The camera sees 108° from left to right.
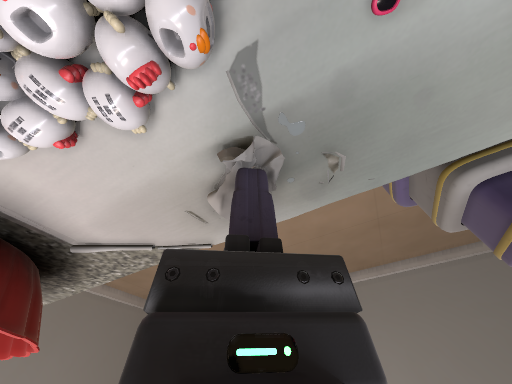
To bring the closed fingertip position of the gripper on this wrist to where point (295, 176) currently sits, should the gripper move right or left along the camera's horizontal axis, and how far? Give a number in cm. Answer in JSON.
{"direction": "right", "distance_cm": 3.2}

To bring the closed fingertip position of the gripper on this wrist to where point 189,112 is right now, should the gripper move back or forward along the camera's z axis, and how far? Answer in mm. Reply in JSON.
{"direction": "back", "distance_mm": 28}

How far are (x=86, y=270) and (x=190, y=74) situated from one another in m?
0.255

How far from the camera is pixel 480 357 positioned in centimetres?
127.3

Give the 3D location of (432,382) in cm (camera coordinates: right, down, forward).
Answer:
(123.9, 133.7, 129.9)

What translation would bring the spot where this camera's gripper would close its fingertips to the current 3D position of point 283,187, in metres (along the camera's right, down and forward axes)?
(0.025, 0.007, 0.011)

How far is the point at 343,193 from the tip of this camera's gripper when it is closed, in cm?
7.7

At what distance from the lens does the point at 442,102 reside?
0.341ft

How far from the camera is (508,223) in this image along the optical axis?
0.935 feet

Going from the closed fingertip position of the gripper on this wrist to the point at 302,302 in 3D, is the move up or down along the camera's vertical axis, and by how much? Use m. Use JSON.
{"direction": "down", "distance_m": 0.046}

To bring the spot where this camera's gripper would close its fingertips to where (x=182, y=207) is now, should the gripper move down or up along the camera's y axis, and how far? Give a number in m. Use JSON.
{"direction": "down", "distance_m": 0.023}

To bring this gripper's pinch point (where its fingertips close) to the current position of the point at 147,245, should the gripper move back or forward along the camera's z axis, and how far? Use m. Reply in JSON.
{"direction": "forward", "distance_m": 0.052}

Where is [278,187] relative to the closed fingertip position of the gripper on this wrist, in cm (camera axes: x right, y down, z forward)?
(2.1, 0.7, 1.1)

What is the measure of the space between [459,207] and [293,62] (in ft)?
1.528

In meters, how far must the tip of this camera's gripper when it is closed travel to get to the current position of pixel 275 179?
0.017

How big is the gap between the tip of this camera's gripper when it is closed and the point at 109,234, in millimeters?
147

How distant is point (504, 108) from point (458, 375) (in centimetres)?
214.4

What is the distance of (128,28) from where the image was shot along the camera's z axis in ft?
0.209

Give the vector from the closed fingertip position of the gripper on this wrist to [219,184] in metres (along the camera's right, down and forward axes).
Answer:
(-0.023, 0.005, 0.007)

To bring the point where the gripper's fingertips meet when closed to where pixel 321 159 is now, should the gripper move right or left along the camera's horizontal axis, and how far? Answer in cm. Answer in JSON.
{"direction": "right", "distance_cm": 4.8}
